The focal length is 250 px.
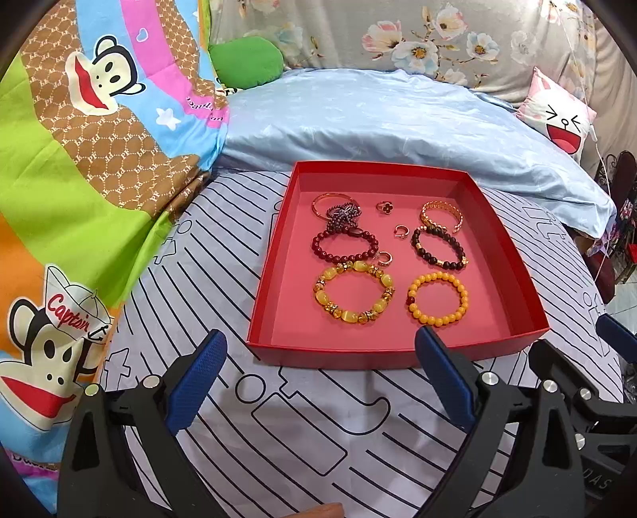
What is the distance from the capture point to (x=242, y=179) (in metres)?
0.369

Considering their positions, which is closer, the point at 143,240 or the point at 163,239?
the point at 143,240

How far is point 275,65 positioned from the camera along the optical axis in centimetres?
80.2

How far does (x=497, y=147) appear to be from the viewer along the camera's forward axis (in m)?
0.403

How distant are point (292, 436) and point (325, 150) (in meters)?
0.435

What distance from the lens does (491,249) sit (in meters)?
0.229

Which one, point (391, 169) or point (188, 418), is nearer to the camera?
point (188, 418)

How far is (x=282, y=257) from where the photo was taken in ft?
0.778

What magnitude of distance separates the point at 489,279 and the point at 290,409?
237mm

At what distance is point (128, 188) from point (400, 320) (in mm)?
415

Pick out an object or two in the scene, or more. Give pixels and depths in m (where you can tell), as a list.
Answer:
- cartoon monkey blanket (80,159)
- yellow stone bracelet (354,293)
- orange bead bracelet (438,299)
- gold cuff (441,215): 0.292 m
- green cushion (247,59): 0.708 m
- shallow red tray (513,262): 0.188 m

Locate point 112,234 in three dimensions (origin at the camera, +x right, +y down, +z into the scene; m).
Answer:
(-0.277, -0.032, 0.241)

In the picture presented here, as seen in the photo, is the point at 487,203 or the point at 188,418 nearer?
the point at 188,418

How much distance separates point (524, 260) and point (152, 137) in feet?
1.991

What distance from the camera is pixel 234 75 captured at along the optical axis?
709mm

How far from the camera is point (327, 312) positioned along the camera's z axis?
0.213 m

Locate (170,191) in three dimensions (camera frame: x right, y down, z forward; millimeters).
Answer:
(-225, -102, 315)

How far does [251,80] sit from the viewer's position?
29.81 inches
